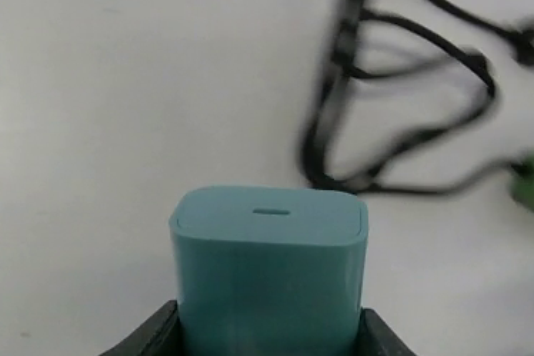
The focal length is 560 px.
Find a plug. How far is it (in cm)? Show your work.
Position in the image: (269, 258)
Opposite edges: (178, 293), (360, 301)
Size in pixels = sqrt((360 - 178)**2 + (301 - 293)**2) = 182 px
Physical size ~ 4.0 cm
Distance = focal length * physical size / size in pixels = 560 * 4.0 / 182 = 12.3 cm
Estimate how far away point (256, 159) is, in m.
0.373
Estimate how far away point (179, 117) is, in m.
0.348
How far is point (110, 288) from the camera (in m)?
0.338
